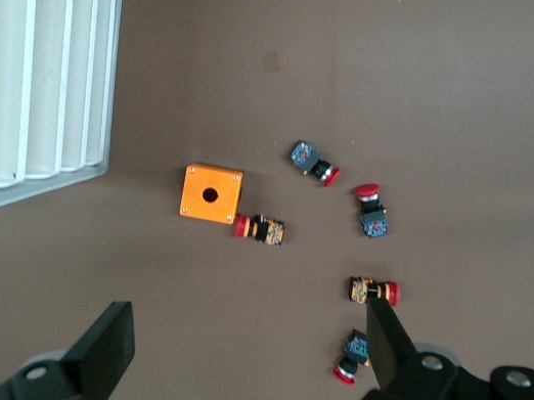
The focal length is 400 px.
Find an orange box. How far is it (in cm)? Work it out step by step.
Position in the image: (211, 187)
Endpoints: (184, 188), (238, 198)
Span in the image = sqrt((238 - 184)**2 + (198 - 188)**2) = 55 px
Real span ~ 7.8 cm
Distance from the camera = focal length * real span / span in the image = 400 * 7.8 / 55 = 56.7 cm
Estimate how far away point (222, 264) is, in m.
0.634
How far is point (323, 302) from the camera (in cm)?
64.2
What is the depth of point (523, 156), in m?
0.620
